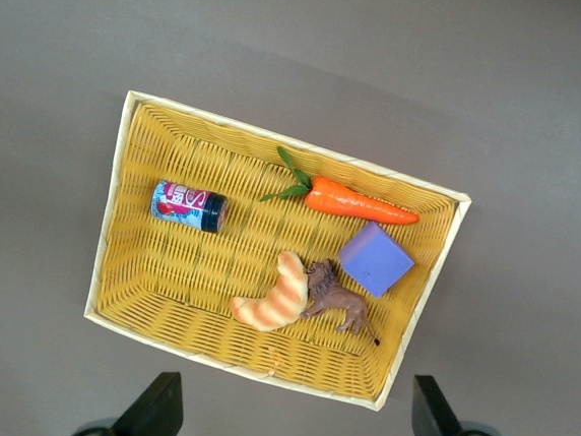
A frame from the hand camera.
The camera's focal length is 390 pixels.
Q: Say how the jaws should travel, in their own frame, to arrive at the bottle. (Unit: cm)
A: left by 13.3, up by 6.2, forward by 29.7
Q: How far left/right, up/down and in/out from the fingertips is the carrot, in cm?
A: right by 1.5, up by 7.5, forward by 30.9
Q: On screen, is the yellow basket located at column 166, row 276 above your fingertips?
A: yes
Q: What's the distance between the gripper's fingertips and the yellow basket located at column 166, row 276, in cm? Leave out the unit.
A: 41.3
